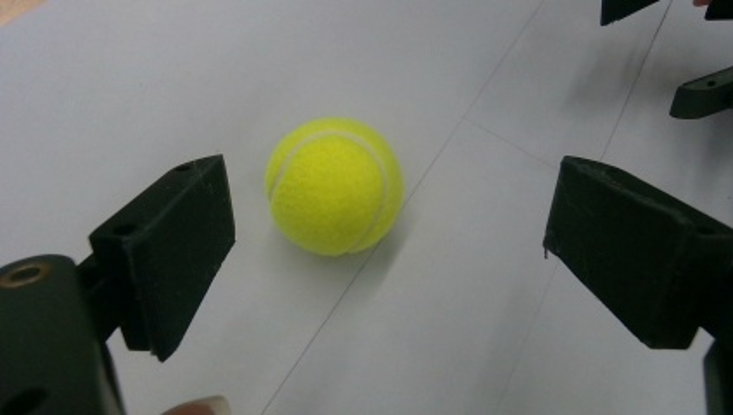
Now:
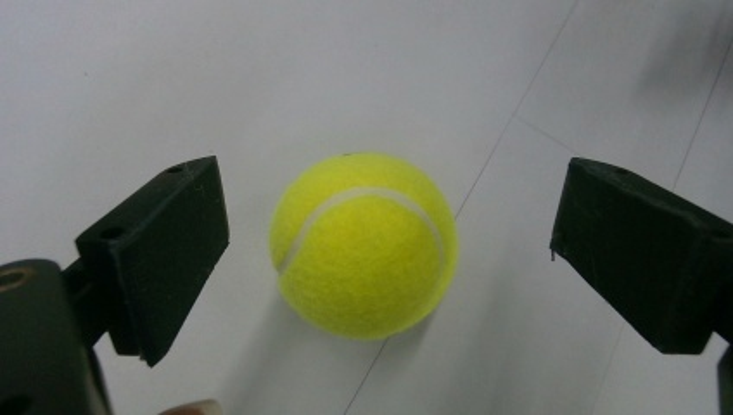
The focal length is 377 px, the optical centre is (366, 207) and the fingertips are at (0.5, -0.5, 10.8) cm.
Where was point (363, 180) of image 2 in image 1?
[338, 127]
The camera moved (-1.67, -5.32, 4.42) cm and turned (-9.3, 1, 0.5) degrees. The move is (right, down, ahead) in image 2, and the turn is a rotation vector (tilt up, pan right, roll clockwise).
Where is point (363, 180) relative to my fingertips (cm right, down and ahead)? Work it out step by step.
Same point in image 1: (338, 127)
Lens distortion: small
Without the rotation = (338, 127) rotated by (9.3, -1, -0.5) degrees = (329, 60)
Disparity in y = 60 − 180 = -120 px
Pixels from centre = 60 − 207 = -147 px
Depth = (focal length × move down − pixels from centre × move ahead) ÷ disparity = (377 × (-5.32) − (-147) × 4.42) ÷ (-120) = (-2005.64 − (-649.74)) ÷ (-120) = -1355.9 ÷ (-120) = 11.3 cm
Right of the camera = (x − centre x) × depth ÷ focal length = (363 − 366) × 11.3 ÷ 377 = -0.1 cm
Down from the camera = (y − centre y) × depth ÷ focal length = (180 − 207) × 11.3 ÷ 377 = -0.8 cm
From the fingertips = (right, down, depth) − fingertips = (-0.1, -0.8, 11.3) − (0.5, -0.5, 10.8) = (-0.6, -0.3, 0.5) cm
Between the fingers? maybe
